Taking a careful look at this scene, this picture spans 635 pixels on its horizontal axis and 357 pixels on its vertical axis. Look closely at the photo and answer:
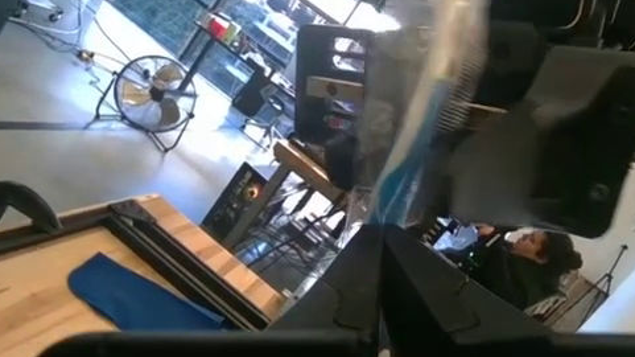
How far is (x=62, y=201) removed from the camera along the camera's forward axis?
209.5 cm

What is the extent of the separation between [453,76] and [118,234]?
0.69 metres

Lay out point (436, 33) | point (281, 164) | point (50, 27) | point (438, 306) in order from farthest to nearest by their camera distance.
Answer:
point (50, 27)
point (281, 164)
point (436, 33)
point (438, 306)

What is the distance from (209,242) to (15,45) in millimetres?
3269

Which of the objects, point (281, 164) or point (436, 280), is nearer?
point (436, 280)

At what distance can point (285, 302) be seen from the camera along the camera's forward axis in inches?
32.01

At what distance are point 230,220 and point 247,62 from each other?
2.37 metres

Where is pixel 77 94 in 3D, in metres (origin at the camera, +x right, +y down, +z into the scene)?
(-1.719, -0.605, 3.150)

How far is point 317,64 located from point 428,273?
0.14 meters

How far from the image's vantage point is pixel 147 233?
0.72 m

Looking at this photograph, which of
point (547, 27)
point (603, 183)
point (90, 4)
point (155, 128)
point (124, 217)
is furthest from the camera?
point (90, 4)

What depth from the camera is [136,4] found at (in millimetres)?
4618

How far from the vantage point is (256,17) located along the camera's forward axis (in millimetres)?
4424

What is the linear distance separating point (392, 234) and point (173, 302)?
0.60 meters

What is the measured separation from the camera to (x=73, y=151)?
2.50 meters

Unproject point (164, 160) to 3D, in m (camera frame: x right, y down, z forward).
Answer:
(-1.079, -0.129, 3.104)

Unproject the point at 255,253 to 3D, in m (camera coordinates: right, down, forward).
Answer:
(-0.361, 0.439, 2.578)

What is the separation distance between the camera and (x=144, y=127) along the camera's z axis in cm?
326.0

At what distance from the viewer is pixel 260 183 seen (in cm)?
252.7

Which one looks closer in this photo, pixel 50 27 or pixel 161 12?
pixel 50 27

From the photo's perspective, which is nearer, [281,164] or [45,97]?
[281,164]

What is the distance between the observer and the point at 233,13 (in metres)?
4.46

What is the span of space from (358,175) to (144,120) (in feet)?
11.21
